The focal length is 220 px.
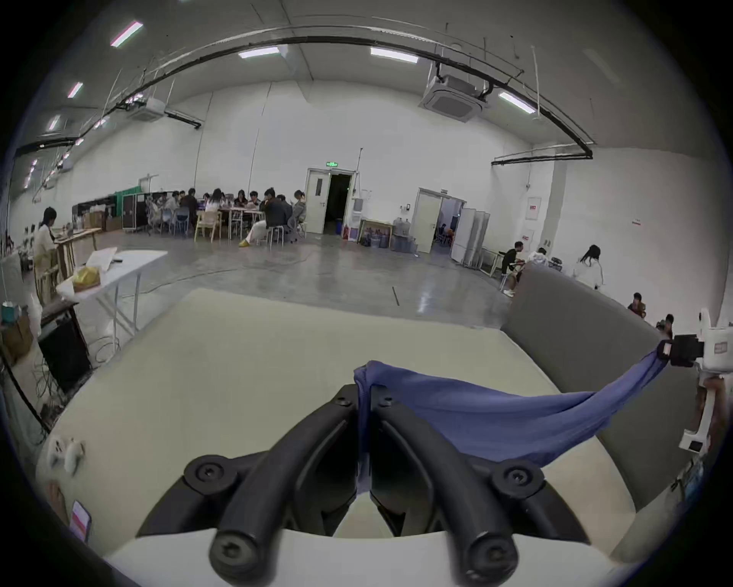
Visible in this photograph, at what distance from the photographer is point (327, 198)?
6.408 metres

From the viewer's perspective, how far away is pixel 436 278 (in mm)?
4367

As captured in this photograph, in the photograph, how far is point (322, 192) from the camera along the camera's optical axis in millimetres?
6281

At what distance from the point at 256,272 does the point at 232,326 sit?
221.6 centimetres

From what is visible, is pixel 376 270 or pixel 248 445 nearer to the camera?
pixel 248 445

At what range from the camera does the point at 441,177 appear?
6198mm

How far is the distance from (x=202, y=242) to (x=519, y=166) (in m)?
10.380

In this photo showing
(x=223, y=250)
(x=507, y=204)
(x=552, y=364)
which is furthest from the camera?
(x=507, y=204)

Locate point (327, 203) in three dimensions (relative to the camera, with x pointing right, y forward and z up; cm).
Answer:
(-128.2, 666.9, 298.4)

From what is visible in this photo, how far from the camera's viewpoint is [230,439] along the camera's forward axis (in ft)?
1.285

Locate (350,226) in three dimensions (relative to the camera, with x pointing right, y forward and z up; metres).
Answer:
(-0.509, 6.480, 2.107)

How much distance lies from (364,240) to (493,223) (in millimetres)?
4842

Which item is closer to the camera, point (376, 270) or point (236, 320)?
point (236, 320)

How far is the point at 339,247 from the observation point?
542.6 centimetres

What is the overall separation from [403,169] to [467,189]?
7.668 feet

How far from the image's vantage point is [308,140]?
5510 mm

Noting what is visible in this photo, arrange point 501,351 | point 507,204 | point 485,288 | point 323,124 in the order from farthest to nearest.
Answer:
1. point 507,204
2. point 323,124
3. point 485,288
4. point 501,351

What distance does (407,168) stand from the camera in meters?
6.057

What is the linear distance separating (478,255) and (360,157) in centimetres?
476.6

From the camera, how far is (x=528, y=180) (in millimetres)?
6132

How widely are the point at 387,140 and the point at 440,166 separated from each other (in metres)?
1.891

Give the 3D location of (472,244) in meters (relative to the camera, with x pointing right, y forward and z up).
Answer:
(3.250, 6.034, 1.527)

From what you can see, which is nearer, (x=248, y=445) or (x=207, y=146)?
(x=248, y=445)
